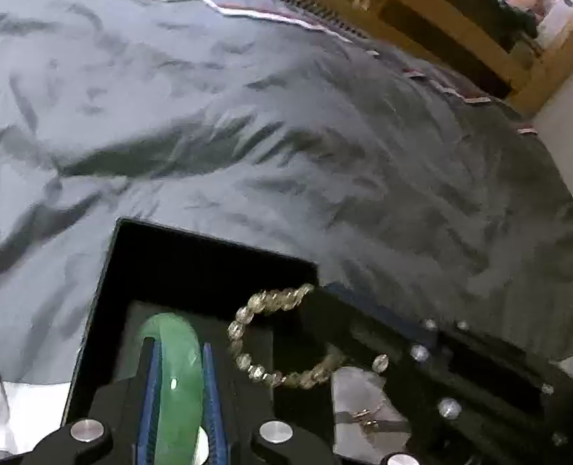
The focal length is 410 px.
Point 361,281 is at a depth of 35 centimetres.
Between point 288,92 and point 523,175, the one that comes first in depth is point 288,92.
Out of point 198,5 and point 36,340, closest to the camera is point 36,340.
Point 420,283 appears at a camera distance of 41 centimetres.
